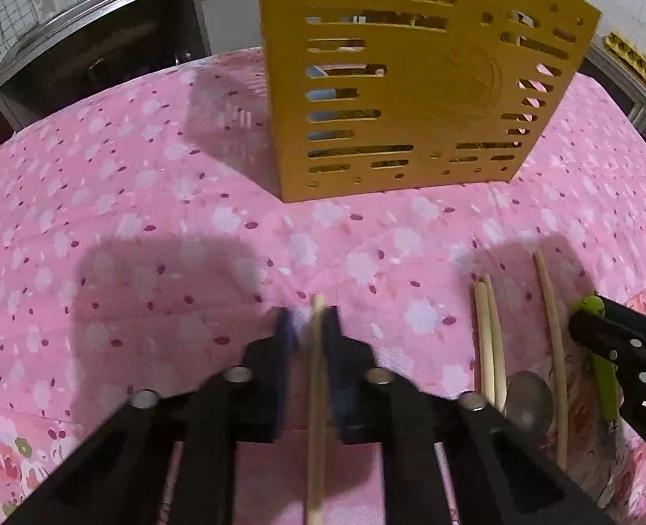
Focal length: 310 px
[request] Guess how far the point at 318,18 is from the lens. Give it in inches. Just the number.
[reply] 2.7
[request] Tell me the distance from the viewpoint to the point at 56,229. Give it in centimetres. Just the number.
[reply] 13.8
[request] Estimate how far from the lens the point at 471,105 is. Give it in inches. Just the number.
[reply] 4.3
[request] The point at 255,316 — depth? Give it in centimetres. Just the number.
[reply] 12.7
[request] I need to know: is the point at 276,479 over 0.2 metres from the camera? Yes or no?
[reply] No
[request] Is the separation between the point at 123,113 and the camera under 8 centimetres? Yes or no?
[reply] No
